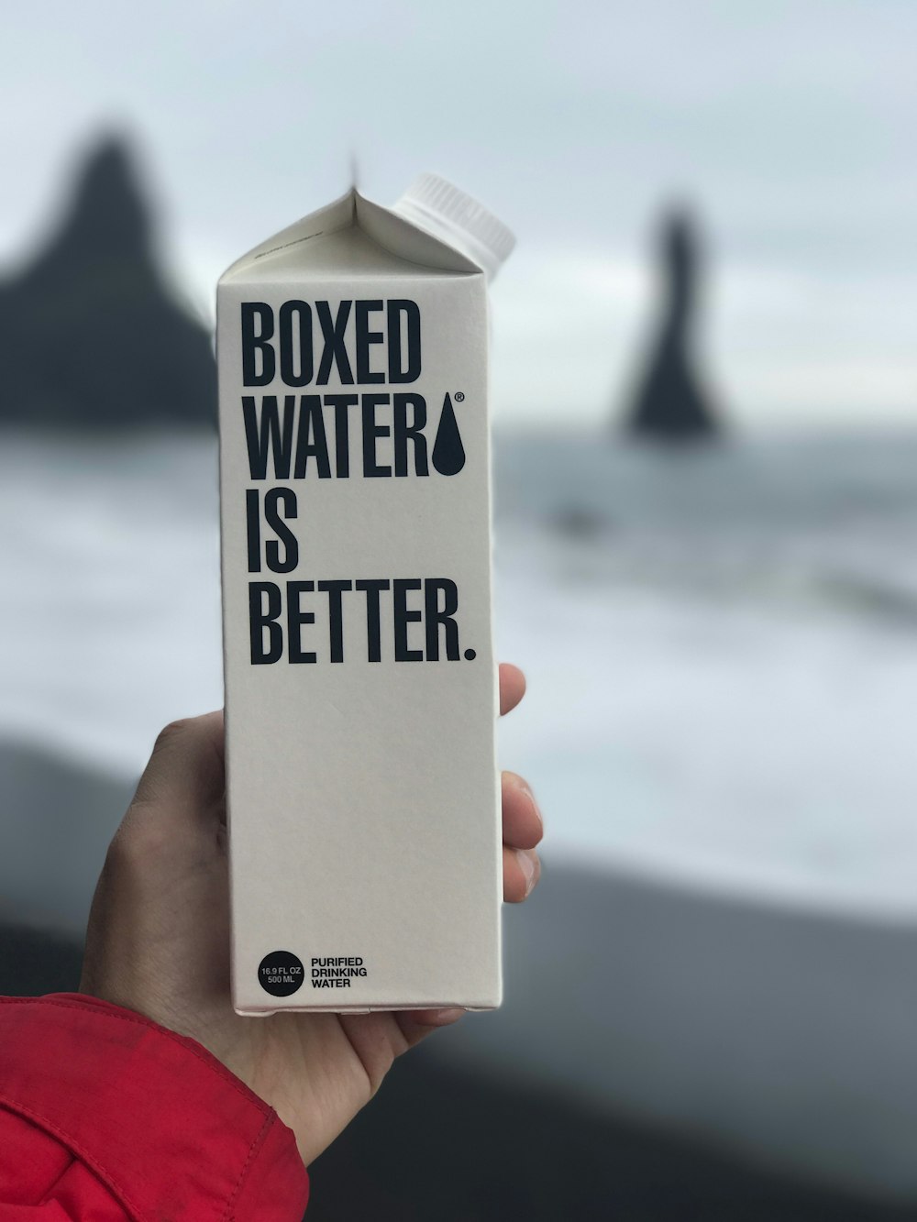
The water carton width? In cm, please. Round it.

6

What's the end-to-end length of the water carton? In cm, please. Round it.

17

What's the depth to the water carton? In cm, please. Round it.

36

The white carton cap — how long is it? In cm, please. Round it.

3

